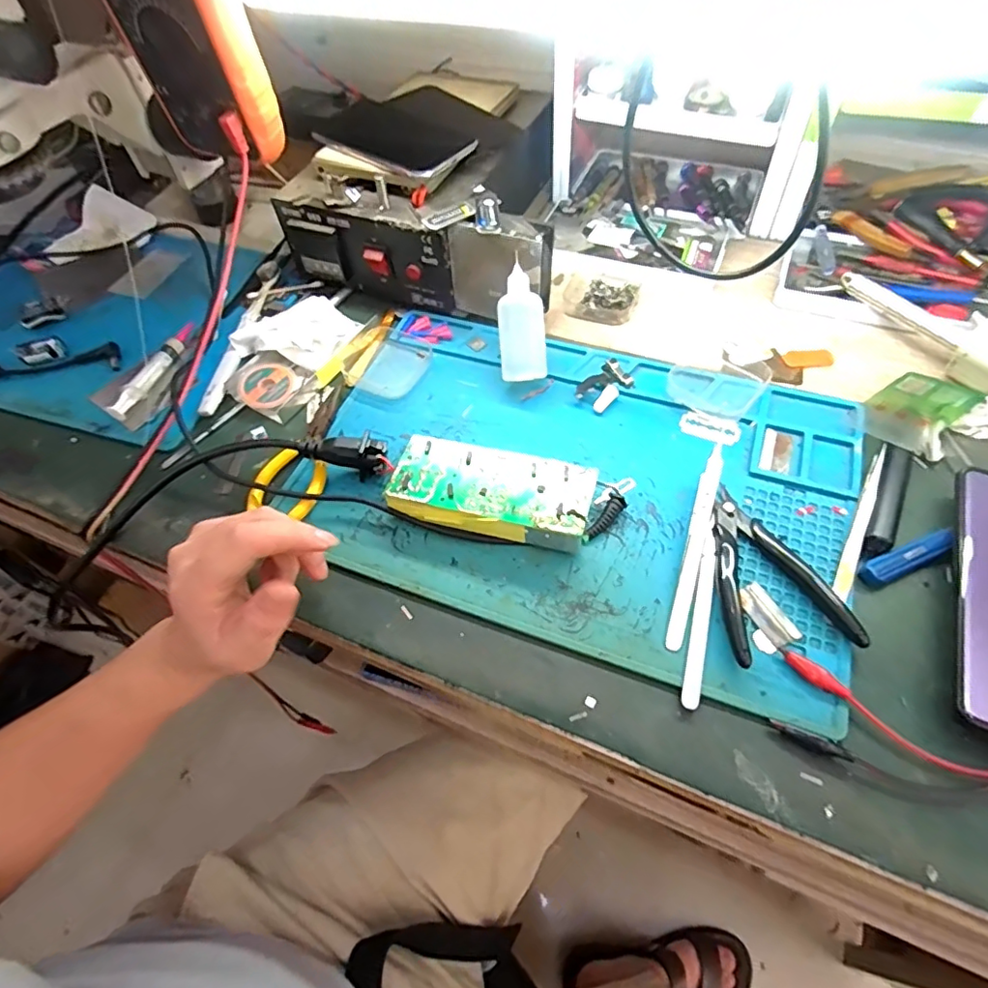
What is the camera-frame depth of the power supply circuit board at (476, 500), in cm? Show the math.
Edge pixels: (392, 472), (588, 515)
True size across the line of sight ≈ 13.5 cm
Apparent size = √((588 − 392)² + (515 − 472)²) = 201 px
Focal length ≈ 560 px
Distance from the camera = focal length × true size / apparent size = 560 × 13.5 / 201 = 37.6 cm
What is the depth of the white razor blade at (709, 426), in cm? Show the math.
Edge pixels: (679, 420), (740, 436)
True size across the line of sight ≈ 4.8 cm
Apparent size = √((740 − 679)² + (436 − 420)²) = 63 px
Distance from the camera = focal length × true size / apparent size = 560 × 4.8 / 63 = 42.7 cm
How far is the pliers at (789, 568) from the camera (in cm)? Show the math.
Edge pixels: (715, 502), (869, 645)
True size across the line of sight ≈ 12.9 cm
Apparent size = √((869 − 715)² + (645 − 502)²) = 210 px
Distance from the camera = focal length × true size / apparent size = 560 × 12.9 / 210 = 34.4 cm
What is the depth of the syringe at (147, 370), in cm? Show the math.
Edge pixels: (193, 326), (112, 416)
True size across the line of sight ≈ 10.4 cm
Apparent size = √((193 − 112)² + (416 − 326)²) = 121 px
Distance from the camera = focal length × true size / apparent size = 560 × 10.4 / 121 = 48.1 cm
